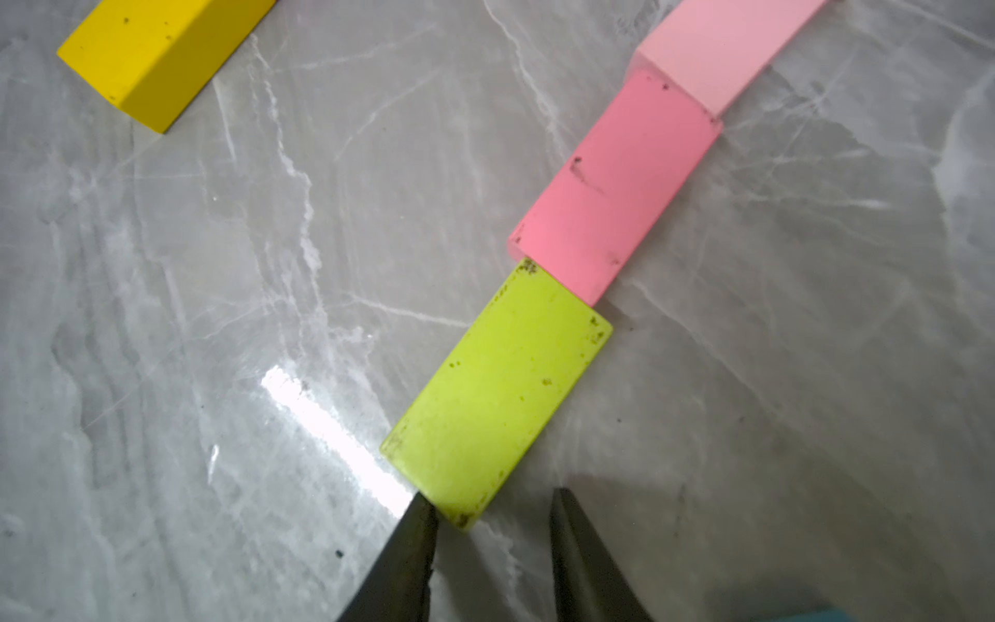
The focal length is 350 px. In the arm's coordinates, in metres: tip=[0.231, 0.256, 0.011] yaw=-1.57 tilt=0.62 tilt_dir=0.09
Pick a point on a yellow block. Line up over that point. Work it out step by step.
Yellow block: pixel (495, 392)
Spot straight below the gripper: (497, 503)
Gap right in the picture ~ 0.001 m
Gap up in the picture ~ 0.030 m
Picture right, in the arm's axes = (cos(yaw), sin(yaw)) = (cos(-1.57), sin(-1.57)) = (0.001, -1.000)
Picture up, in the arm's axes = (-sin(yaw), cos(yaw)) = (1.000, 0.001)
Move = gap right * picture right + gap up * picture up = 0.001 * (0.001, -1.000) + 0.030 * (1.000, 0.001) = (0.030, -0.001) m
Target = tip + move = (0.231, 0.256) + (0.030, -0.001) = (0.261, 0.255) m
Length of the move = sqrt(0.030**2 + (-0.001)**2) = 0.030 m
Already lined up (within 0.02 m)? 0.030 >= 0.02, so no
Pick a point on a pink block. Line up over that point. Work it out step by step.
Pink block: pixel (588, 221)
Spot straight below the gripper: (497, 503)
Gap right in the picture ~ 0.025 m
Gap up in the picture ~ 0.072 m
Picture right, in the arm's axes = (cos(yaw), sin(yaw)) = (cos(-1.57), sin(-1.57)) = (0.001, -1.000)
Picture up, in the arm's axes = (-sin(yaw), cos(yaw)) = (1.000, 0.001)
Move = gap right * picture right + gap up * picture up = 0.025 * (0.001, -1.000) + 0.072 * (1.000, 0.001) = (0.072, -0.025) m
Target = tip + move = (0.231, 0.256) + (0.072, -0.025) = (0.303, 0.231) m
Length of the move = sqrt(0.072**2 + (-0.025)**2) = 0.076 m
Already lined up (within 0.02 m)? 0.076 >= 0.02, so no
